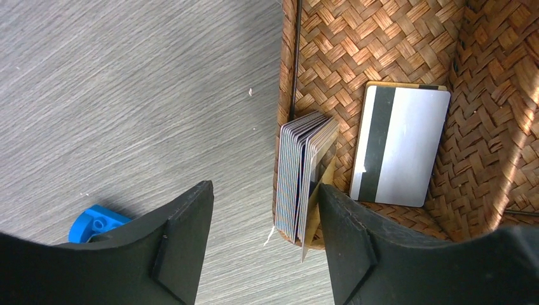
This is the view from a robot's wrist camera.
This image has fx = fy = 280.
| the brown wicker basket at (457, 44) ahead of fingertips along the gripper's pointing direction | 84 mm |
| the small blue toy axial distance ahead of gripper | 26 mm |
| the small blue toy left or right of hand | Left |
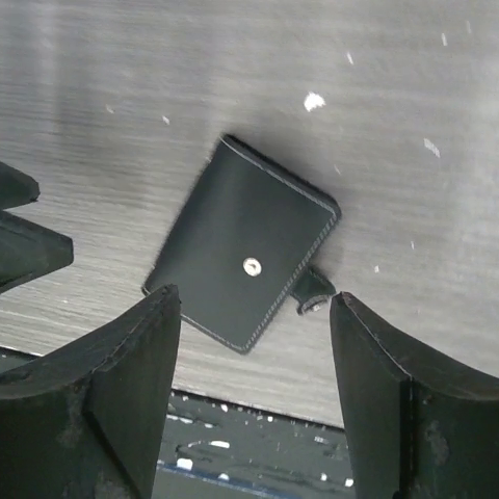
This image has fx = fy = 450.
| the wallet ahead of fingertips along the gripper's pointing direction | 84 mm |
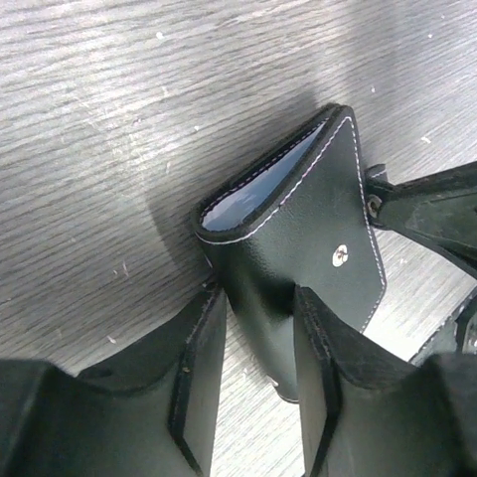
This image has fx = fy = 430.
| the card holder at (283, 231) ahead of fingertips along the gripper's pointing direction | 7 mm |
